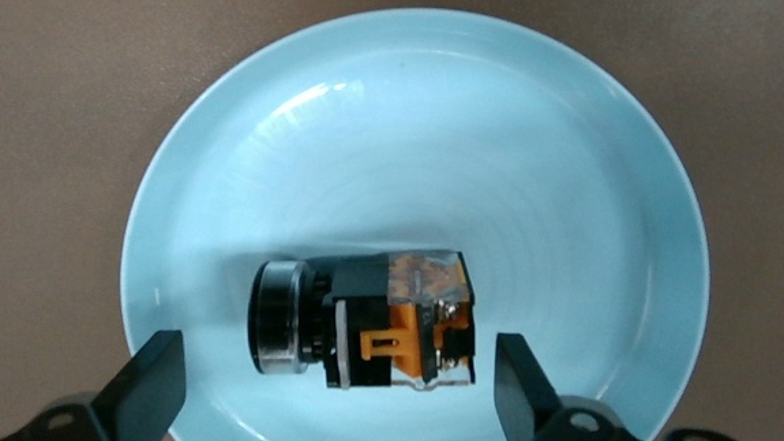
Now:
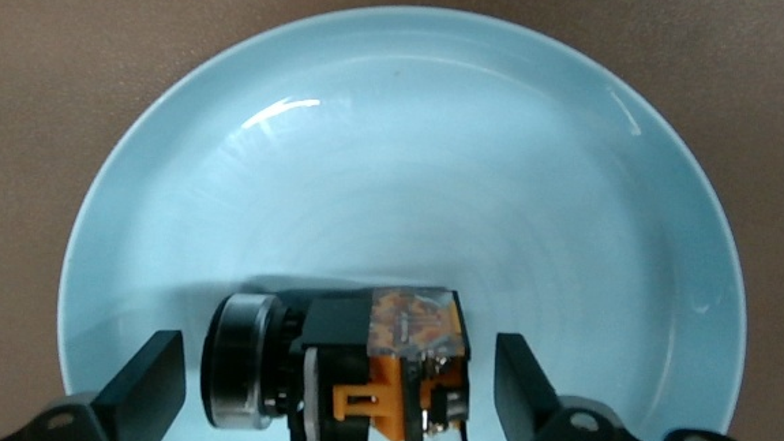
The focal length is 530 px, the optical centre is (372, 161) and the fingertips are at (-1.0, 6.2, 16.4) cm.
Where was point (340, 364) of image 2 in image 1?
[366, 310]
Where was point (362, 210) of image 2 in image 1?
[377, 185]
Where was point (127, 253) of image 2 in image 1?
[175, 232]
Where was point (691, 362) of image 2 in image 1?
[667, 306]
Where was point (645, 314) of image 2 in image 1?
[626, 269]
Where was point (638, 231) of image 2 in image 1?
[618, 197]
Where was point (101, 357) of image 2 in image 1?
[158, 318]
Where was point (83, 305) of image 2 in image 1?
[141, 276]
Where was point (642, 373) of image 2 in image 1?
[625, 317]
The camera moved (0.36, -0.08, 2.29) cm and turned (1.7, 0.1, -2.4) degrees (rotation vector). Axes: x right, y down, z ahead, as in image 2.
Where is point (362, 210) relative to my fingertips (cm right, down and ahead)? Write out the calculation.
Same point in image 1: (377, 185)
Lens distortion: small
With the camera's turn undone = (377, 185) rotated by (-1.7, -0.1, 2.4) degrees = (375, 201)
Parallax in x = 375 − 362 = 13 px
Pixels from centre = 375 − 372 = 3 px
Depth = (focal length × move right − pixels from centre × move ahead) ÷ parallax = (530 × 0.36 − 3 × 2.29) ÷ 13 = (190.8 − 6.87) ÷ 13 = 183.93 ÷ 13 = 14.1 cm
Right of the camera = (x − centre x) × depth ÷ focal length = (362 − 372) × 14.1 ÷ 530 = -0.3 cm
Down from the camera = (y − centre y) × depth ÷ focal length = (210 − 161) × 14.1 ÷ 530 = 1.3 cm
From the fingertips = (right, down, depth) − fingertips = (-0.3, 1.3, 14.1) − (-1.0, 6.2, 16.4) = (0.7, -4.9, -2.3) cm
Between the fingers? no
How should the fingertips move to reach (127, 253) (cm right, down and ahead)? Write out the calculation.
Same point in image 1: (175, 232)
Lens distortion: small
With the camera's turn undone = (175, 232) rotated by (-1.7, -0.1, 2.4) degrees = (170, 240)
Parallax in x = 170 − 127 = 43 px
Pixels from centre = 170 − 372 = -202 px
Depth = (focal length × move right − pixels from centre × move ahead) ÷ parallax = (530 × 0.36 − (-202) × 2.29) ÷ 43 = (190.8 − (-462.58)) ÷ 43 = 653.38 ÷ 43 = 15.2 cm
Right of the camera = (x − centre x) × depth ÷ focal length = (127 − 372) × 15.2 ÷ 530 = -7.0 cm
Down from the camera = (y − centre y) × depth ÷ focal length = (253 − 161) × 15.2 ÷ 530 = 2.6 cm
From the fingertips = (right, down, depth) − fingertips = (-7.0, 2.6, 15.2) − (-1.0, 6.2, 16.4) = (-6.0, -3.6, -1.2) cm
Between the fingers? no
